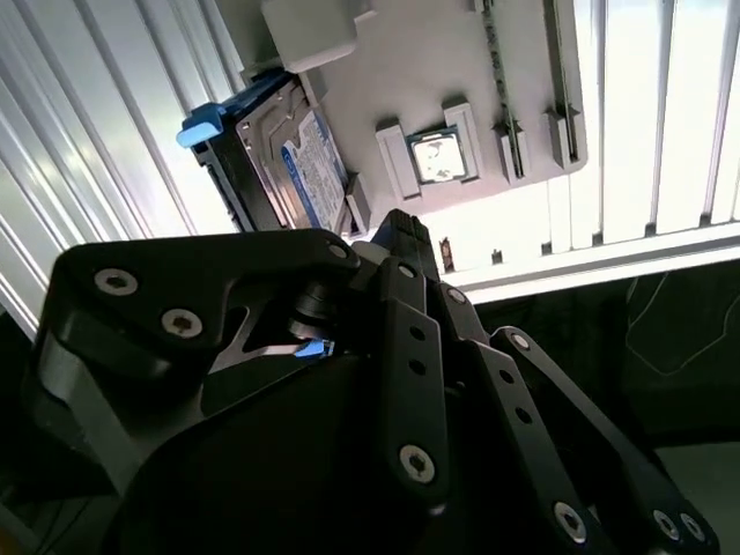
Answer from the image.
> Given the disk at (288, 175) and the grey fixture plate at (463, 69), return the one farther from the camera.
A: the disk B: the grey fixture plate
B
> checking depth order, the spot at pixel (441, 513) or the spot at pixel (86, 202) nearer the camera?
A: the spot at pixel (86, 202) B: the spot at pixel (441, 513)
B
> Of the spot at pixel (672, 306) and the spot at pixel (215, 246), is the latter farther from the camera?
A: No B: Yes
A
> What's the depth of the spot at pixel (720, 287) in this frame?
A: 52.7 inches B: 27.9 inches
A
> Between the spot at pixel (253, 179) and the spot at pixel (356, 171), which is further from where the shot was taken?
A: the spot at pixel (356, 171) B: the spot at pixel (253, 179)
A
